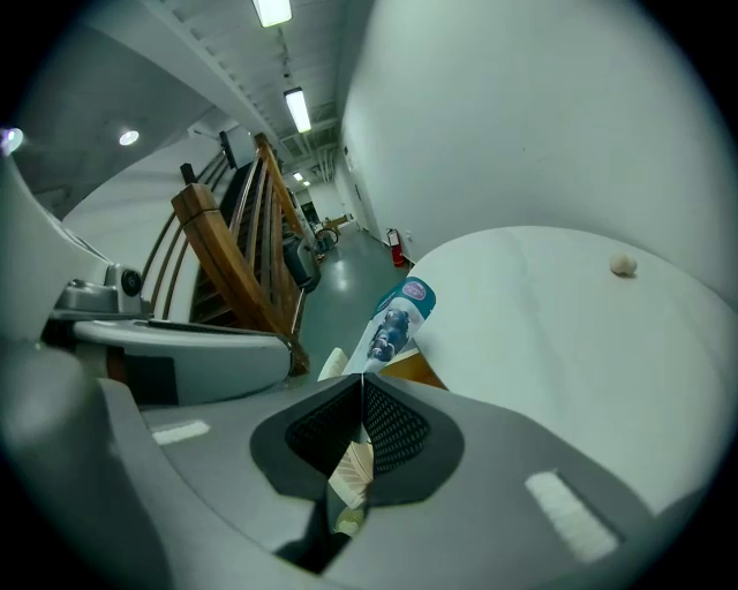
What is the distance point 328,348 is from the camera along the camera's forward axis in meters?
1.358

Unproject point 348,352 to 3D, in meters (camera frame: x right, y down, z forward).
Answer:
(-0.120, 0.449, 1.268)

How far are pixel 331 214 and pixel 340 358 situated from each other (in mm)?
4318

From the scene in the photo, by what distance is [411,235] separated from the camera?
1.589 meters

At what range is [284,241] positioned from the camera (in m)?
2.043

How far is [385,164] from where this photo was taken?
1419 millimetres

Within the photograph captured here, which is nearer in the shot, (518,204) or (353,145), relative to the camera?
(518,204)

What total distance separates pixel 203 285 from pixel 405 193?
1.560 metres

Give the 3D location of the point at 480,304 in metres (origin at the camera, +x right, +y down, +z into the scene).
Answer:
(0.145, 0.016, 0.195)

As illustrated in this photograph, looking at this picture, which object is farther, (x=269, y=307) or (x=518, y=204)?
(x=269, y=307)

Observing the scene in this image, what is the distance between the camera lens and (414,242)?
5.199 ft

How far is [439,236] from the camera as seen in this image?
1104 millimetres

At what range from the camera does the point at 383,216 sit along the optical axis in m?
2.198

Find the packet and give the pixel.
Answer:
(400, 319)

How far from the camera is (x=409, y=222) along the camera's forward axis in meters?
1.492

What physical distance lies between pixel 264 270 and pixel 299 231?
1.609m

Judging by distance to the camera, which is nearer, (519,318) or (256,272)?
(519,318)

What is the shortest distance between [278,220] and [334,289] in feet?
3.949
